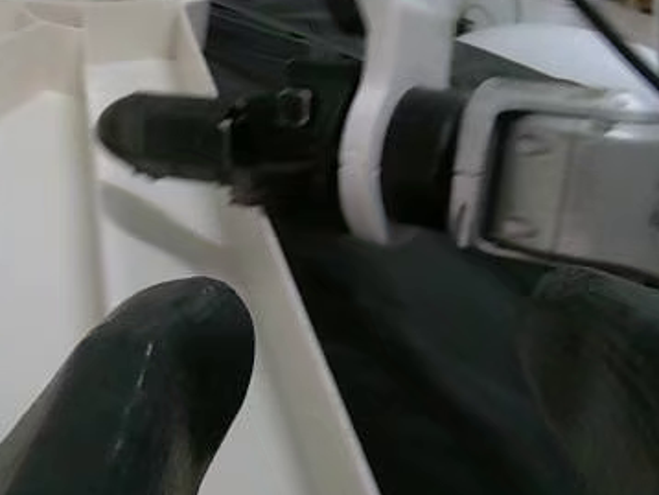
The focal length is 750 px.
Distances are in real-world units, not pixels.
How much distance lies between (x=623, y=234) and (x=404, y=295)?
100 millimetres

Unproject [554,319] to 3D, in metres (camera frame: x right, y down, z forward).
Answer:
(0.028, 0.009, 0.094)

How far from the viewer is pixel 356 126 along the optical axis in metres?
0.222

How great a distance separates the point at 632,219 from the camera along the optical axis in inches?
7.98

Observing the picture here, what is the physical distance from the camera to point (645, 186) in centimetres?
20.0

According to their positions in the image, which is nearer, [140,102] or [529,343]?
[529,343]

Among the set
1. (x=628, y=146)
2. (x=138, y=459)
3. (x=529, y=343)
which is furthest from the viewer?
(x=628, y=146)

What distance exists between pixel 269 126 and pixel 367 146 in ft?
0.114

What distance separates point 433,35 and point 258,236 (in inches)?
3.33

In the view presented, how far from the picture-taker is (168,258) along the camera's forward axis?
256 mm

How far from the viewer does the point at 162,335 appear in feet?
0.251

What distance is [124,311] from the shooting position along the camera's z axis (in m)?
0.085

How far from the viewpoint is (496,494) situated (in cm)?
21.5

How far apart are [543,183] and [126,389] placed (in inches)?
6.54

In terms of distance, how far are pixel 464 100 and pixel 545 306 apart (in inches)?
5.38

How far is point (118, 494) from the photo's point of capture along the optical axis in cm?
5.9

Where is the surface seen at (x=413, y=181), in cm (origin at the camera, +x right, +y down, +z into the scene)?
(2.4, -1.9, 22.1)

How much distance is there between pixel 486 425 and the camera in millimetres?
240

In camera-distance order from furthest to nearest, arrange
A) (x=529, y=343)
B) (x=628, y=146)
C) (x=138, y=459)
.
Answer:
(x=628, y=146), (x=529, y=343), (x=138, y=459)

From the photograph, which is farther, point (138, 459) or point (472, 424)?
point (472, 424)

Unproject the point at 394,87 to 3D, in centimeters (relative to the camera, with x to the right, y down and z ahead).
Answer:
(1.9, -4.7, 22.1)

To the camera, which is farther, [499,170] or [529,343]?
[499,170]

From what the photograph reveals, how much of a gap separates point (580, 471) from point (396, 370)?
0.550 feet
